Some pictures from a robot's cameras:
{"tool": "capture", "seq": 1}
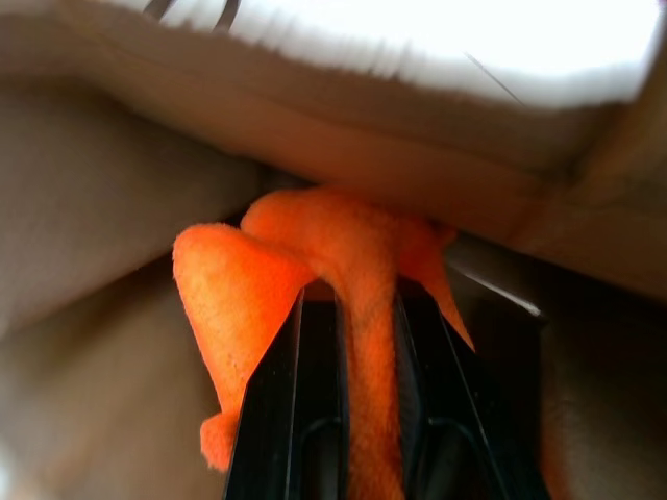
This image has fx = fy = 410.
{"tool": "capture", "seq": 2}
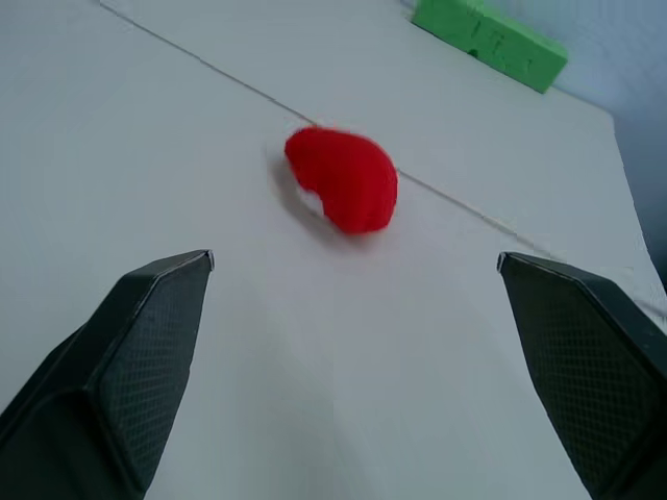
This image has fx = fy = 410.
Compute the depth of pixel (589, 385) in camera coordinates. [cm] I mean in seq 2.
6.7

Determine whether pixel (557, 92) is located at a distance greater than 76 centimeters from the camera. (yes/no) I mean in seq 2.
No

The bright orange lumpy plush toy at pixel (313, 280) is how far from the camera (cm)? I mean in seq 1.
9.1

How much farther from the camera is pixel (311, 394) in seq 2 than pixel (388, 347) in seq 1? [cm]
7.6

